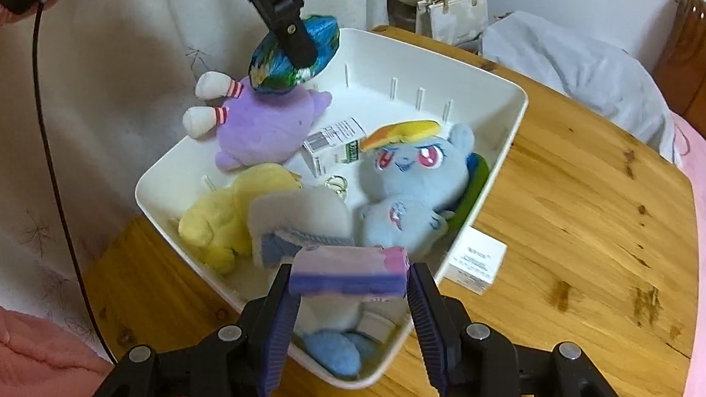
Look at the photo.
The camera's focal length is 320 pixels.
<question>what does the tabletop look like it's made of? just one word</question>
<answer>wood</answer>
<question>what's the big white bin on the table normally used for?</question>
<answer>it's used for holding and storing things.</answer>
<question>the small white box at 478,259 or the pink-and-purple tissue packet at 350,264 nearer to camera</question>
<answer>The pink-and-purple tissue packet</answer>
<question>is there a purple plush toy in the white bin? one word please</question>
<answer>yes</answer>
